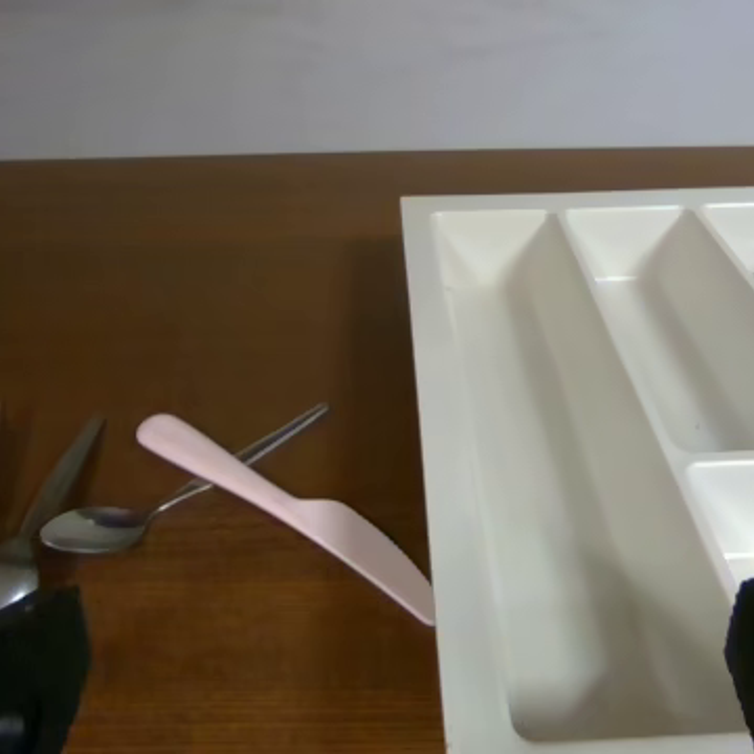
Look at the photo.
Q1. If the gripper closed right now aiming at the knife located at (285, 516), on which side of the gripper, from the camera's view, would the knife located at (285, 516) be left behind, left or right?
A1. left

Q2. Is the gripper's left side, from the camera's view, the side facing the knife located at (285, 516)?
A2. yes

